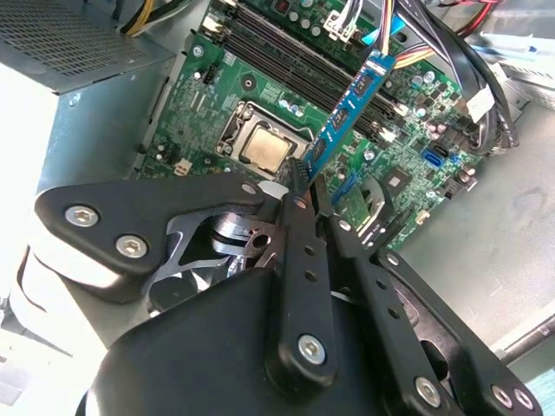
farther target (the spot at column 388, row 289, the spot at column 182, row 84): The spot at column 182, row 84
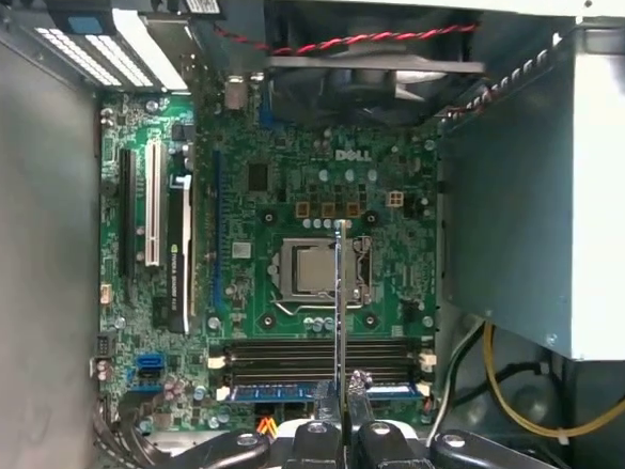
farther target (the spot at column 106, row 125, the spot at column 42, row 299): The spot at column 106, row 125
